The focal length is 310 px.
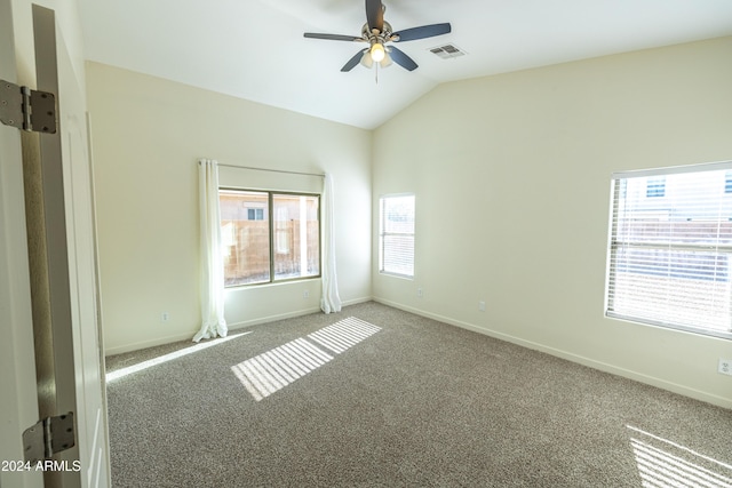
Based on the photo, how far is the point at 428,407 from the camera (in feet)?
8.55

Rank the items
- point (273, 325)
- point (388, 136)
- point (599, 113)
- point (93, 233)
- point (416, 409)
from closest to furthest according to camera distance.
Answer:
point (93, 233), point (416, 409), point (599, 113), point (273, 325), point (388, 136)

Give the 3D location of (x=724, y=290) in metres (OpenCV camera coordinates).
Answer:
(3.05, 0.40, 2.66)

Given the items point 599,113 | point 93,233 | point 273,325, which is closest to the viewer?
point 93,233

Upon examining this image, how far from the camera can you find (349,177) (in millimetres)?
5410

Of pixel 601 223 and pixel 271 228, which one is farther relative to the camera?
pixel 271 228

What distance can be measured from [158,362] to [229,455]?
1849mm

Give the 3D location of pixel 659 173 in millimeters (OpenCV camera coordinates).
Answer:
(2707, -654, 2887)

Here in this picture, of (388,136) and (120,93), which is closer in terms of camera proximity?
(120,93)

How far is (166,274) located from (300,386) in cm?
223

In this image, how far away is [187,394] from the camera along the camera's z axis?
2.78 metres

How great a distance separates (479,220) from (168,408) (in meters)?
3.93

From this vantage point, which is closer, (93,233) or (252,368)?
(93,233)

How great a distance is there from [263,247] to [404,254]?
231 centimetres

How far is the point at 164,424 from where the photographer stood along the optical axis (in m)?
2.38

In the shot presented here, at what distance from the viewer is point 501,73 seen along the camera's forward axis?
3867 millimetres

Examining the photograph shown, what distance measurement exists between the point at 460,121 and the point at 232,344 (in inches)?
165

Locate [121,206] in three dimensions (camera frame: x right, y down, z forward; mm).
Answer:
(-2715, -420, 3479)

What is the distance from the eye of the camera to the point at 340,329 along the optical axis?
4.41m

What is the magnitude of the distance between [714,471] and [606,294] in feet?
5.15

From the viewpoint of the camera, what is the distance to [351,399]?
8.94 feet

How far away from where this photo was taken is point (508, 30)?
2.92 metres

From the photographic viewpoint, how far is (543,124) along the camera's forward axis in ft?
11.7
